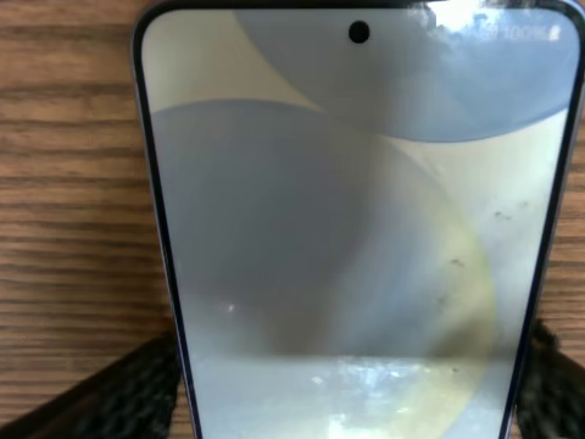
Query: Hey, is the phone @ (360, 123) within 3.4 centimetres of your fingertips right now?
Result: No.
